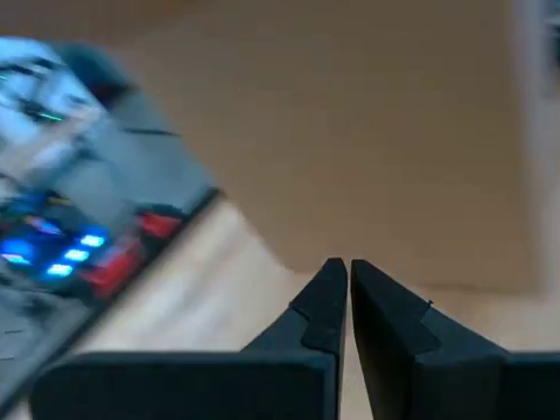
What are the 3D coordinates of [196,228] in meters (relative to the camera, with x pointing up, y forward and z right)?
(-0.028, 0.587, -0.124)

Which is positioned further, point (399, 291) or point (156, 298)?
point (156, 298)

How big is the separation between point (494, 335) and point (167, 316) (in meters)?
0.362

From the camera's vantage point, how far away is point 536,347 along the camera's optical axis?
0.246 meters

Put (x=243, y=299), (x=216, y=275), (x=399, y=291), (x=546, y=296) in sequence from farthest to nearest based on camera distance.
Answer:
(x=216, y=275), (x=243, y=299), (x=546, y=296), (x=399, y=291)

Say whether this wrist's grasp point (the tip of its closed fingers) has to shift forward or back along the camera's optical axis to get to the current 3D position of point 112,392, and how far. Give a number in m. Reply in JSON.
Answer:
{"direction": "back", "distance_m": 0.072}

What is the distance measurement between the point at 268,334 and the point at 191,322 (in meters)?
0.406

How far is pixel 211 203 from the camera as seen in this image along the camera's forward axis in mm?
618

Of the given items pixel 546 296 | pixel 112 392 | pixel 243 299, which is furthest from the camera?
pixel 243 299

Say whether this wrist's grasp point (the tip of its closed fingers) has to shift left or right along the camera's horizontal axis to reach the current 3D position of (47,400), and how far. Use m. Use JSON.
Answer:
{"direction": "left", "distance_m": 0.042}

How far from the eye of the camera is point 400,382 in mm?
61

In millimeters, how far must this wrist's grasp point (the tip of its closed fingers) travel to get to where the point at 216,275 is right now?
393

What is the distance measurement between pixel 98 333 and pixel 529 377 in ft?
1.874

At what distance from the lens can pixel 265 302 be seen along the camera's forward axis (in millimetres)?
407

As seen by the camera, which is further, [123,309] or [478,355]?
[123,309]

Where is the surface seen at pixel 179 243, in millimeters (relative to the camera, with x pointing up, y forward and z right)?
(-50, 581, -149)

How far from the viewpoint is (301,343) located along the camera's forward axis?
0.061 m

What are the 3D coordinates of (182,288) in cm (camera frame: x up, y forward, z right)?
(-10.1, 49.7, -12.3)

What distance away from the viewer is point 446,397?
45 mm

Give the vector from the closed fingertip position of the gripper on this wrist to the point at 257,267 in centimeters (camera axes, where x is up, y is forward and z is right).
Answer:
(-4.9, 34.7, -4.6)

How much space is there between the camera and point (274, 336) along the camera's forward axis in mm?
63

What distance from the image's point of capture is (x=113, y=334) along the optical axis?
0.500 m

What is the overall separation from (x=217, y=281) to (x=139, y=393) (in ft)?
1.464

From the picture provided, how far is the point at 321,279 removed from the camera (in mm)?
88

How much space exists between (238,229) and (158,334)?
164mm

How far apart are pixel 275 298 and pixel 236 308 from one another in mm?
51

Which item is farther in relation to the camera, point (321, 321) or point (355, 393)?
point (355, 393)
